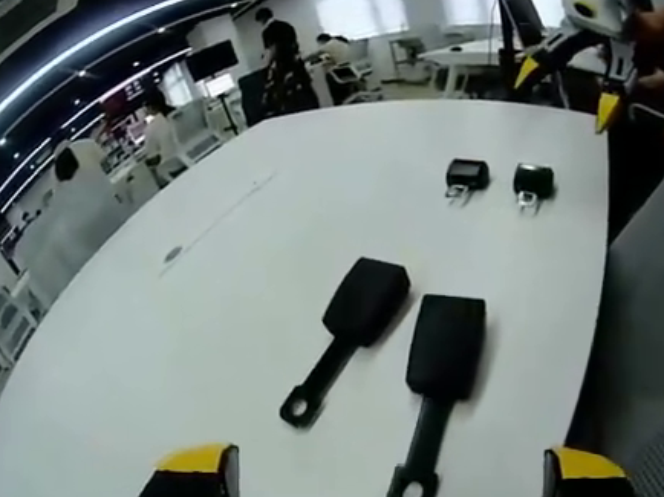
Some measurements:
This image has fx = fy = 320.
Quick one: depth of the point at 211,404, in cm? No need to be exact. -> Looks like 27 cm.
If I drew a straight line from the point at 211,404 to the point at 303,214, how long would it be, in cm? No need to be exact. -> Around 28 cm.
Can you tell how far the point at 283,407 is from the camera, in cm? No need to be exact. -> The camera is 23 cm from the point at 283,407.
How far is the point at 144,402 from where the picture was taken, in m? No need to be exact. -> It's about 0.29 m away.
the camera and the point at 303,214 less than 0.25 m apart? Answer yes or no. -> no
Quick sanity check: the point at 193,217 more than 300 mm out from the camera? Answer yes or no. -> yes
